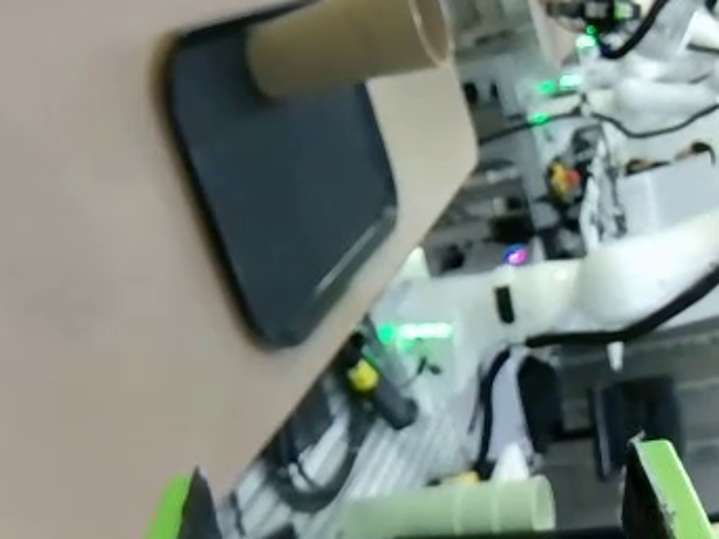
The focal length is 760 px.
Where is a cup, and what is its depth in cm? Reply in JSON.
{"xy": [384, 28], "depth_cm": 56.6}
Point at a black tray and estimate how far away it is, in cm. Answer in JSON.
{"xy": [290, 175], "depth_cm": 65.7}
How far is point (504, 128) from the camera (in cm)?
256.3
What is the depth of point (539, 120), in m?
2.383
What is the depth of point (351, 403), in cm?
97.1
